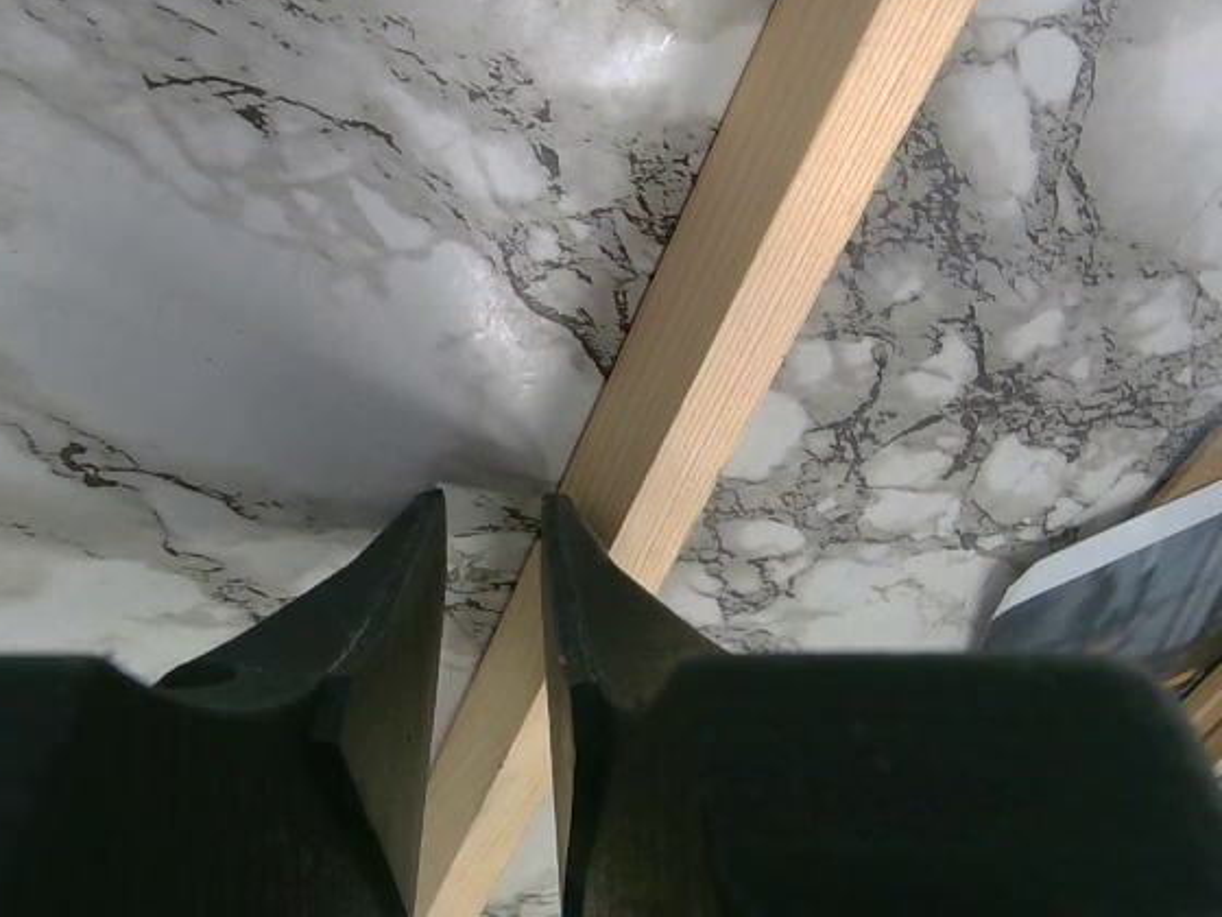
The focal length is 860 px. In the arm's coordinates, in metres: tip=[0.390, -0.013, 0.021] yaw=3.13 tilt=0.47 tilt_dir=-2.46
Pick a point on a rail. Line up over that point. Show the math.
Rail: pixel (786, 241)
Where the gripper would land: (481, 493)
Error right in the picture ~ 0.039 m
Error up in the picture ~ 0.050 m
Picture right, in the arm's axes = (cos(yaw), sin(yaw)) = (cos(3.13), sin(3.13)) = (-1.000, 0.012)
Picture up, in the arm's axes = (-sin(yaw), cos(yaw)) = (-0.012, -1.000)
Move = error right * picture right + error up * picture up = 0.039 * (-1.000, 0.012) + 0.050 * (-0.012, -1.000) = (-0.040, -0.050) m
Target = tip + move = (0.390, -0.013) + (-0.040, -0.050) = (0.350, -0.063) m
Length of the move = sqrt((-0.040)**2 + (-0.050)**2) = 0.064 m
Lined up already (within 0.02 m)? 0.064 >= 0.02, so no
